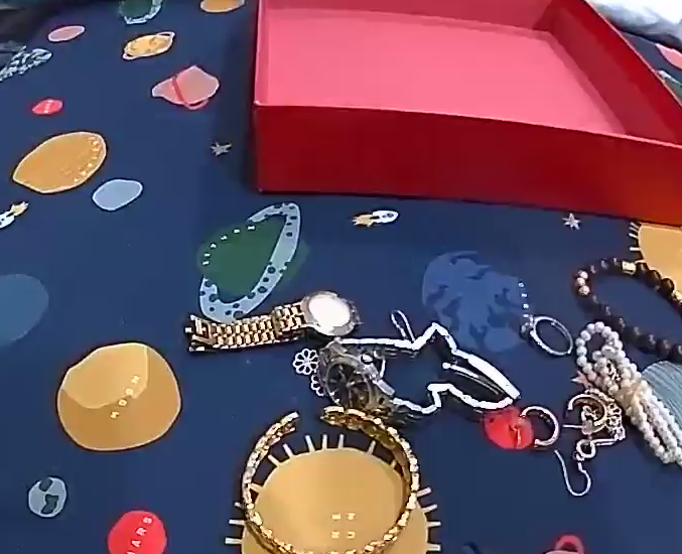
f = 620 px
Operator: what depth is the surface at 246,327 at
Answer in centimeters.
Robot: 23.7 centimeters
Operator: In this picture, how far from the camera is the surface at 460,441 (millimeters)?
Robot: 215 millimeters
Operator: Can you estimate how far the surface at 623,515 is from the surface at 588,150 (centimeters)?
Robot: 16.2 centimeters
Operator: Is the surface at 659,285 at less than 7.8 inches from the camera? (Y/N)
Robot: N
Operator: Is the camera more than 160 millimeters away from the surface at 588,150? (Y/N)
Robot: Y
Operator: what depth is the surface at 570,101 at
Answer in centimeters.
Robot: 39.2 centimeters
